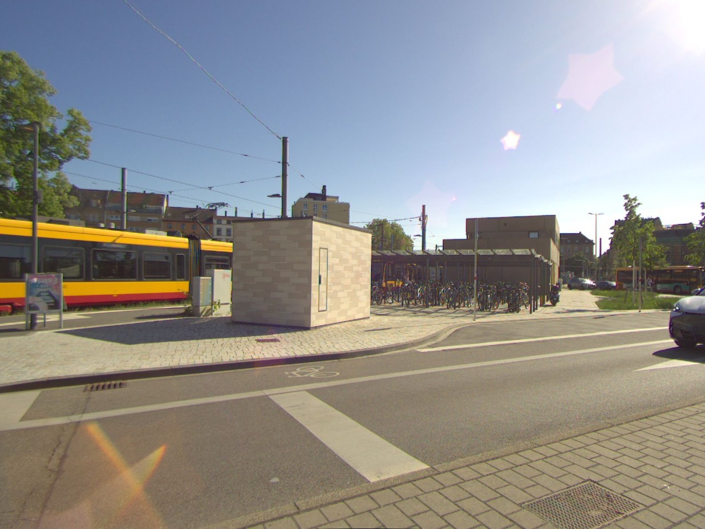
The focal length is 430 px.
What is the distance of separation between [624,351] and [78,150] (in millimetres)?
52255

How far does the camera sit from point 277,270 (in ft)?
39.0

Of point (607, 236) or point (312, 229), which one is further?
point (607, 236)

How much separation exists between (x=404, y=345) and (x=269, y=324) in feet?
14.3

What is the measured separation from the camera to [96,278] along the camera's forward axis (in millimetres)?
18294

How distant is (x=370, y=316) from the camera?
46.2 ft

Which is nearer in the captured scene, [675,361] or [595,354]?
[675,361]

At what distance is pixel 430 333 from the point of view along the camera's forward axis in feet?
33.1

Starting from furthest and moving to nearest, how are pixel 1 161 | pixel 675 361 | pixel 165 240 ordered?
1. pixel 1 161
2. pixel 165 240
3. pixel 675 361

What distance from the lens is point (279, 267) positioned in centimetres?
1185

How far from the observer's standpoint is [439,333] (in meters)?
10.7

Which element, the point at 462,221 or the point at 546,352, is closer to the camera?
the point at 546,352

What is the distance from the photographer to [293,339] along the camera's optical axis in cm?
927

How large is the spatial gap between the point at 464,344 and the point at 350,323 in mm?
3780

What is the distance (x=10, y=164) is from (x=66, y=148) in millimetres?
4660

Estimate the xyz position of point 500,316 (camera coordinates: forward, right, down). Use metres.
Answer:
(14.13, 4.90, 1.66)

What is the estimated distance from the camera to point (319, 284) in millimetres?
11924

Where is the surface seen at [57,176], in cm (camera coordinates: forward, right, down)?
(4619, -3030, -872)

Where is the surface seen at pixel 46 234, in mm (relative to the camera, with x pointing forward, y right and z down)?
(16714, -11402, -1060)

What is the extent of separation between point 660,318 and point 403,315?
8.92m

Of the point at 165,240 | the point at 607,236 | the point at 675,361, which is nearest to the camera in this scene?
the point at 675,361

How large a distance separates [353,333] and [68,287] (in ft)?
43.4

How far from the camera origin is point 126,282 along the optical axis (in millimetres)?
19511
